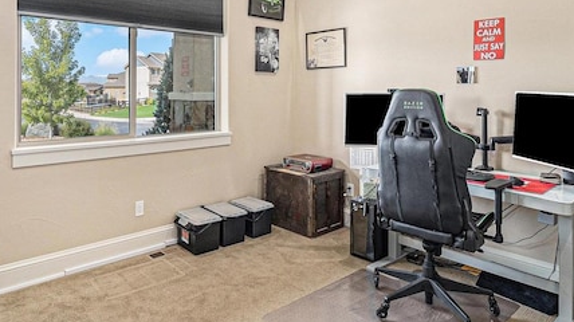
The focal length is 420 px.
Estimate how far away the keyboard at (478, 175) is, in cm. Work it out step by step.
Edges: (466, 175), (494, 176)
Physical span ≈ 16.6 cm
Span in pixels = √((494 - 466)² + (176 - 175)²) = 28 px
Depth = focal length · physical span / span in pixels = 420 · 16.6 / 28 = 249.0 cm
